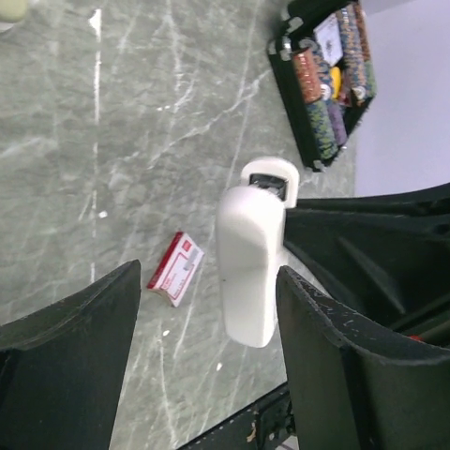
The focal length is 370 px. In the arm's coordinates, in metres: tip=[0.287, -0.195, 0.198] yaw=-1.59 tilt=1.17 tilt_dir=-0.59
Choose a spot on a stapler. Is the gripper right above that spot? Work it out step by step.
Stapler: at (251, 262)
Where the gripper would land: (15, 251)
Gap right in the picture ~ 0.025 m
Gap up in the picture ~ 0.002 m
Picture right, in the arm's axes = (cos(yaw), sin(yaw)) = (cos(-1.59), sin(-1.59)) = (-0.019, -1.000)
Picture up, in the arm's axes = (-sin(yaw), cos(yaw)) = (1.000, -0.019)
Move = gap right * picture right + gap up * picture up = 0.025 * (-0.019, -1.000) + 0.002 * (1.000, -0.019) = (0.002, -0.025) m
New position = tip + move = (0.287, -0.195) + (0.002, -0.025) = (0.289, -0.220) m
Distance to move = sqrt(0.002**2 + (-0.025)**2) = 0.025 m
Lined up (within 0.02 m)? 0.025 >= 0.02, so no
